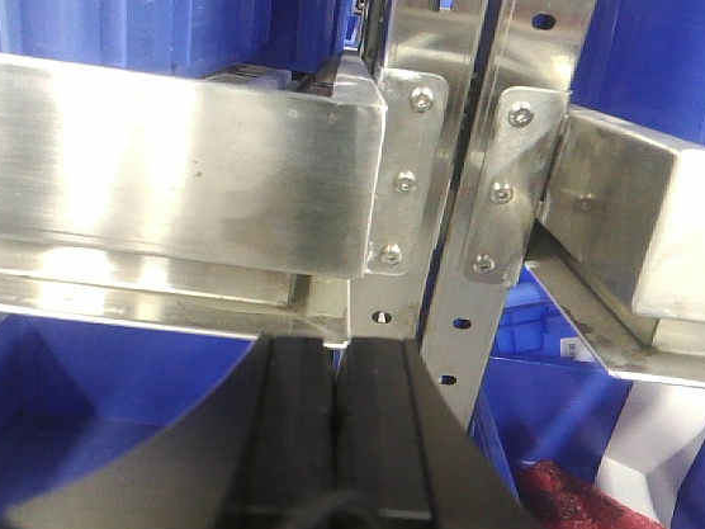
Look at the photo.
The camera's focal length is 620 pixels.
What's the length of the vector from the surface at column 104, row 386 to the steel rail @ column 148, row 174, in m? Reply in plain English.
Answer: Straight-line distance, the surface at column 104, row 386 to the steel rail @ column 148, row 174: 0.714 m.
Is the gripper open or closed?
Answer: Closed, or very nearly so.
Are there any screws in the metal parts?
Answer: Yes, there are.
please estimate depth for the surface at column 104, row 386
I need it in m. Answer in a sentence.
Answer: The estimated depth of the surface at column 104, row 386 from the camera is 0.859 m.
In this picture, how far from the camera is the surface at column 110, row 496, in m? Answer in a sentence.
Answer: The z-distance from the camera to the surface at column 110, row 496 is 0.062 m.
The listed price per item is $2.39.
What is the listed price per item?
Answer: The listed price is $2.39 per item.
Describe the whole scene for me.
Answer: The view shows a shiny metal rack with upright posts and ledges, holding blue bins above and below. Dark gripper fingers reach in from the bottom edge. At the lower right, something red and something white can be seen near the blue bins.
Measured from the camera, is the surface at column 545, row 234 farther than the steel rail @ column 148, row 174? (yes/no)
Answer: yes
